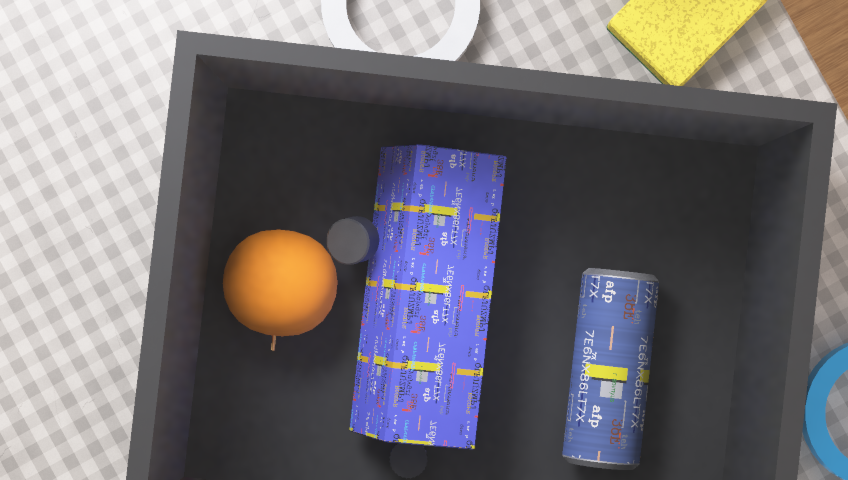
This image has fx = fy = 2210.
**Can you tell how far the can near <610, 369> is from the camera?**
1.5 m.

**How far back from the lens is the cylinder near <352, 240>?**
It's 1.5 m away.

**Can you tell how far the cap near <408, 459> is from the camera?**
Roughly 1.5 m from the viewpoint.

